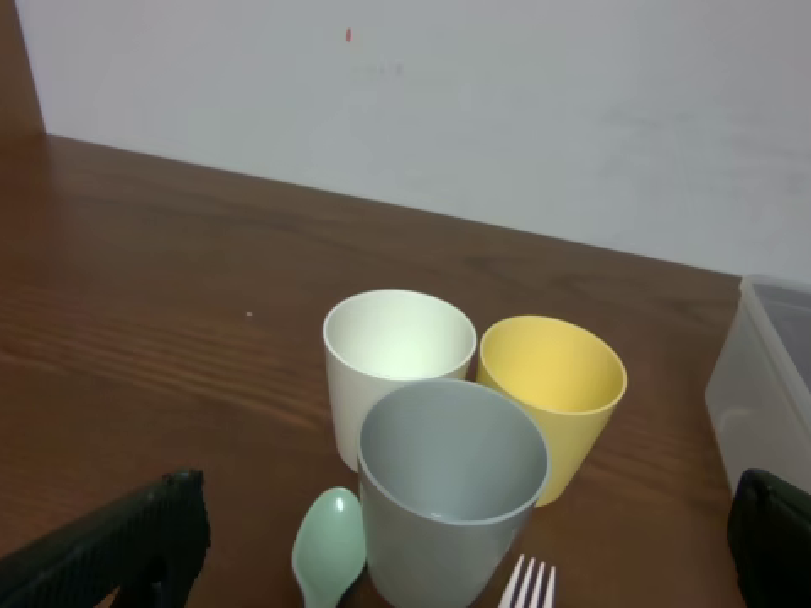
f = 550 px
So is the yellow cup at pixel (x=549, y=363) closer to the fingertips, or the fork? the fork
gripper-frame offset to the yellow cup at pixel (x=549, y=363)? right: 5.1 centimetres, then down: 9.9 centimetres, then forward: 19.9 centimetres
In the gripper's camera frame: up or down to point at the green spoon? down
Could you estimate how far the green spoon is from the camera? 25.5 centimetres
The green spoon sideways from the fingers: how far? left: 6.2 centimetres
